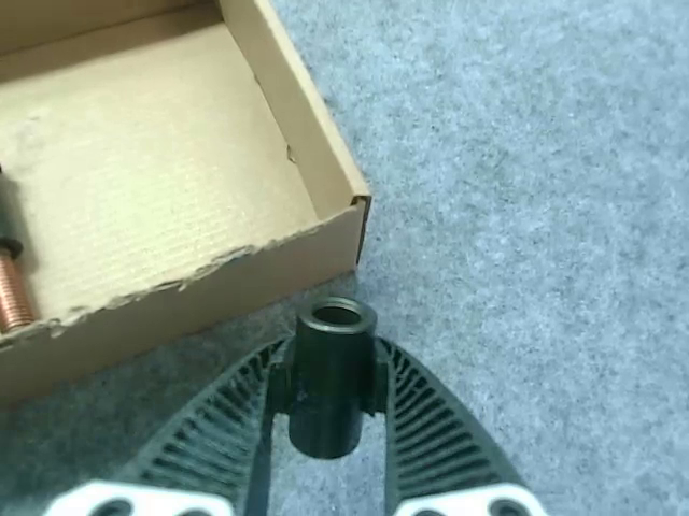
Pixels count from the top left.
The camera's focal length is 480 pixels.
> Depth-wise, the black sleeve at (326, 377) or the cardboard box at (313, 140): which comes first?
black sleeve
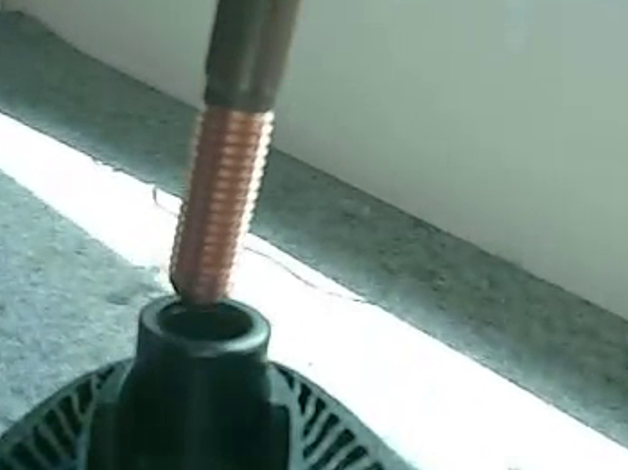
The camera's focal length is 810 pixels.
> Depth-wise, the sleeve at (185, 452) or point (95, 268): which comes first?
sleeve at (185, 452)
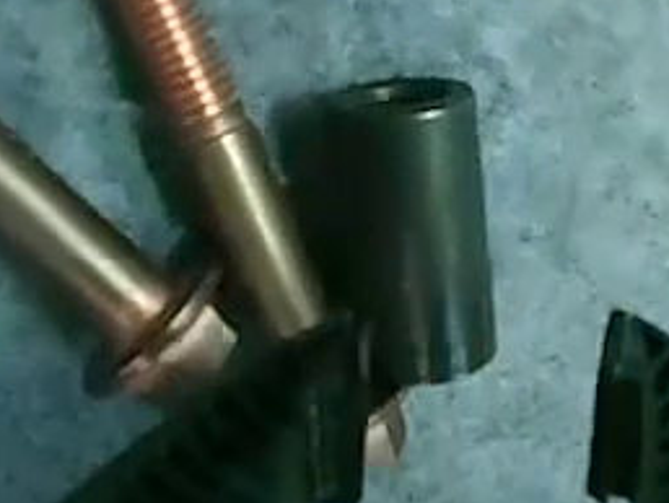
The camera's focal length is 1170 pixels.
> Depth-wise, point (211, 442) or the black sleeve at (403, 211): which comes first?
point (211, 442)
